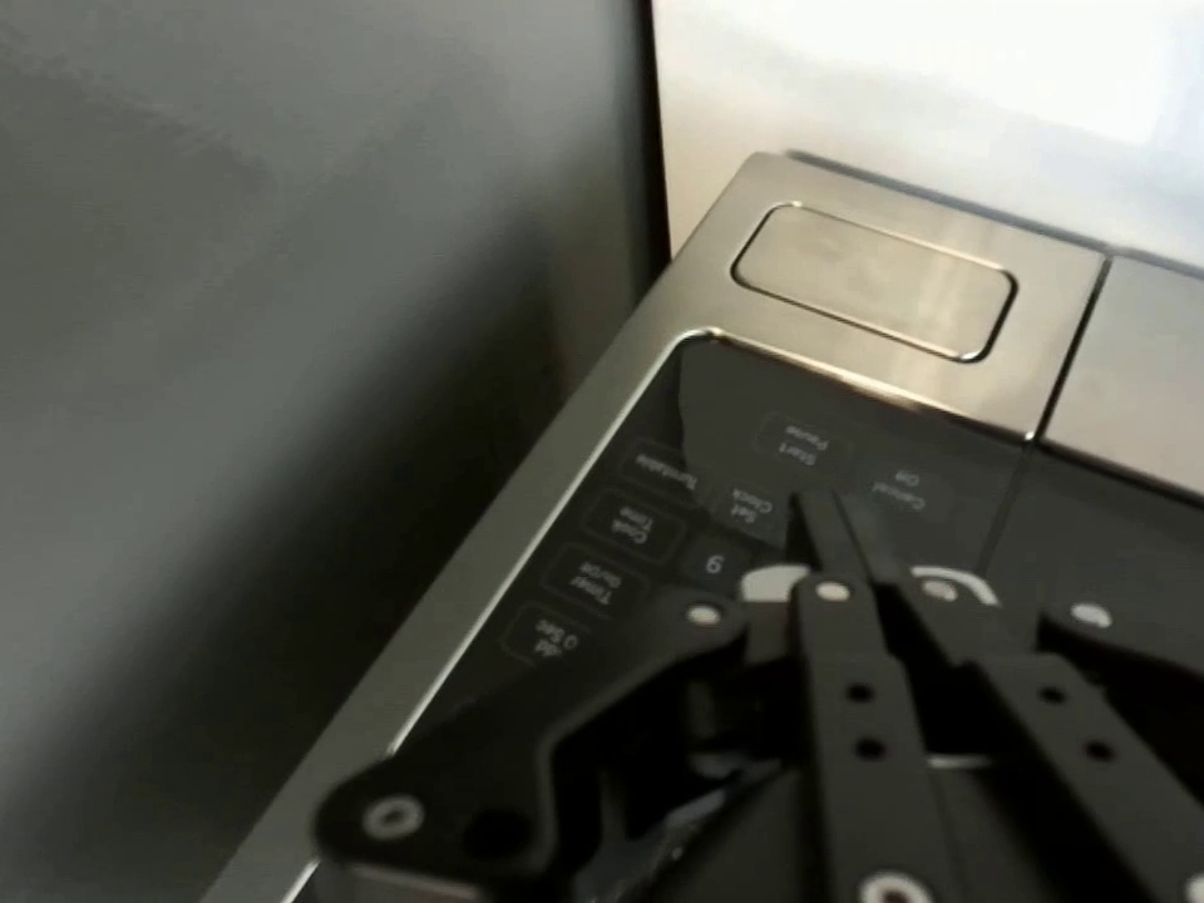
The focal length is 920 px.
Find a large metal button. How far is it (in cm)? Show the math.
Position in the image: (876, 280)
Edge pixels: (751, 239), (1000, 322)
Apparent size = sqrt((1000 - 751)**2 + (322 - 239)**2) = 262 px
Real size ~ 6.4 cm
Distance from the camera = focal length * real size / apparent size = 920 * 6.4 / 262 = 22.5 cm
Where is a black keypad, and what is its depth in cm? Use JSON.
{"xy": [719, 415], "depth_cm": 20.7}
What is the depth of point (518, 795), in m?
0.09
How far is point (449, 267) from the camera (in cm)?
25.6
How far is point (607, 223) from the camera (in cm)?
31.5
